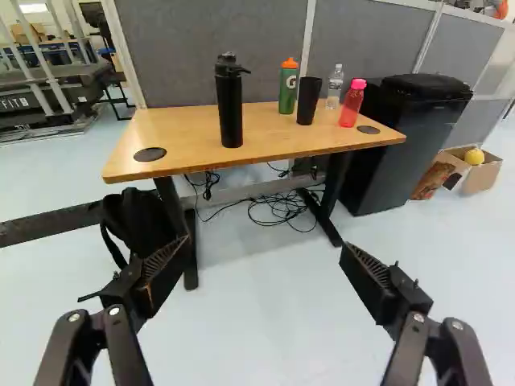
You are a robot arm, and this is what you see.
Query: Who's farther from the camera here, the grey partition or the tall black bottle seen at column 231, row 112? Answer in a sentence.
Result: Comparing the tall black bottle seen at column 231, row 112 and the grey partition, the more distant object is the grey partition.
Query: The black cup: how wide? Tell me briefly.
Result: The black cup measures 76mm across.
Query: What is the distance between the camera and the desk? Answer in a sentence.
Result: The estimated depth of the desk from the camera is 630mm.
Query: Which is nearer to the camera, would you say: the pink bottle seen at column 352, row 104 or the black backpack? Answer in a sentence.
Result: Of the pink bottle seen at column 352, row 104 and the black backpack, nearest the camera position is the pink bottle.
Query: What's the depth to the green bottle seen at column 288, row 90? Answer in a sentence.
Result: The distance from the camera to the green bottle seen at column 288, row 90 is 861mm.
